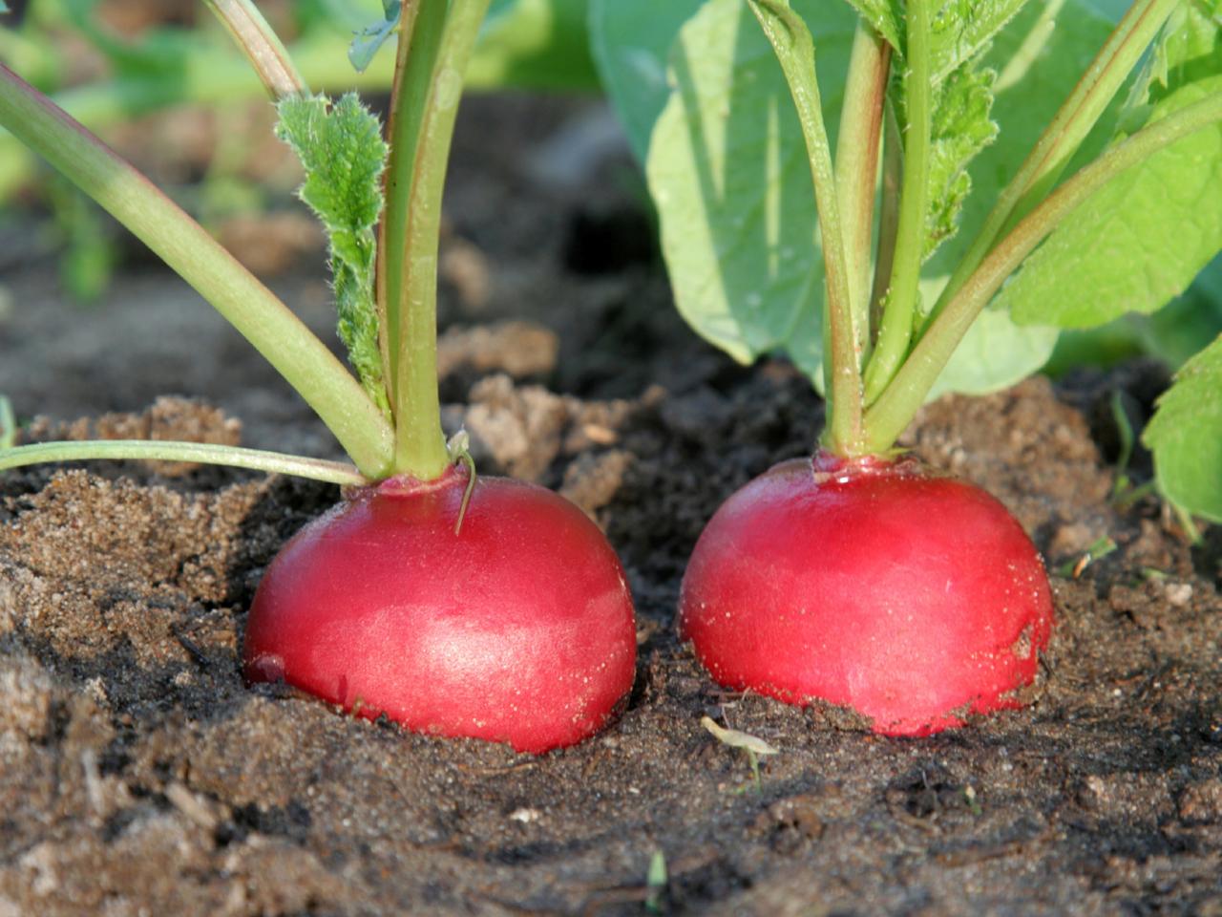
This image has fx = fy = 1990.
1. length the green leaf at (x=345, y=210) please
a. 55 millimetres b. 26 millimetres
b
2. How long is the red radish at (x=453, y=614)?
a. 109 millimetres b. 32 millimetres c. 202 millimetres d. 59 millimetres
b
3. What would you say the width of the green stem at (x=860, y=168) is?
4 millimetres
